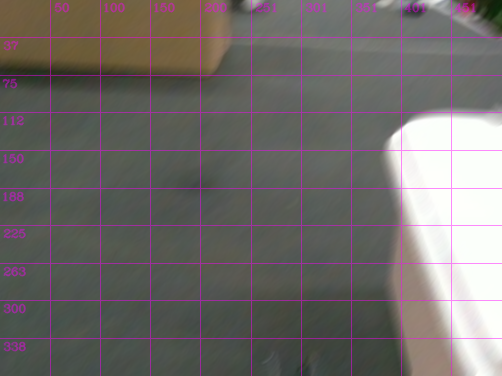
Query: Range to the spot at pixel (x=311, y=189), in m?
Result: 0.701
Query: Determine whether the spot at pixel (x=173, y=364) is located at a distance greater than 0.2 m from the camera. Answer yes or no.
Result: Yes
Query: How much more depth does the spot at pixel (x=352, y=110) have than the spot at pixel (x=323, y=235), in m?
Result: 0.400
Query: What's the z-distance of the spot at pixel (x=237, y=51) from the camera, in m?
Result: 1.353
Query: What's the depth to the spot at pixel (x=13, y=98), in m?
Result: 0.992
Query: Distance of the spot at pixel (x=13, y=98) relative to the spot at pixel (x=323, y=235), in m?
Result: 0.670
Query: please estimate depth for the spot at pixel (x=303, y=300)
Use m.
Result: 0.489
